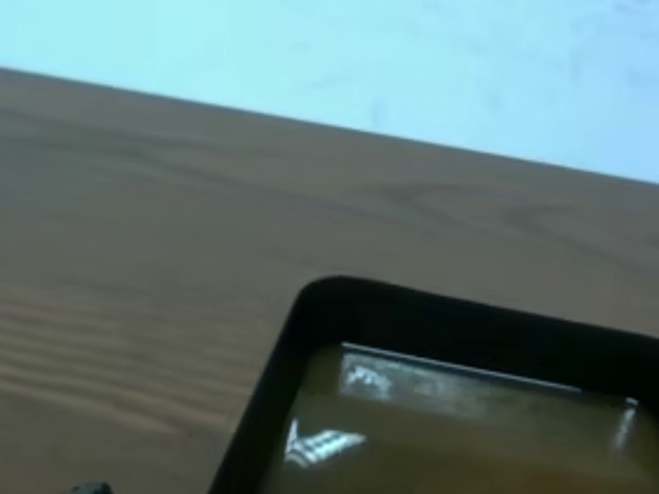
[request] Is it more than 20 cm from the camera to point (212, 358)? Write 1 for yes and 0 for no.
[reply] 1
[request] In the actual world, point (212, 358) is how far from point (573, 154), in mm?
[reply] 348
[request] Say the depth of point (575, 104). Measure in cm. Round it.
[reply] 56
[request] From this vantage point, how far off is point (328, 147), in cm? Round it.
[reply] 58
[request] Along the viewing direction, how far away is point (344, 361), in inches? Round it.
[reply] 15
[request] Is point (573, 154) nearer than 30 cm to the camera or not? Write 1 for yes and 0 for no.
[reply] 0
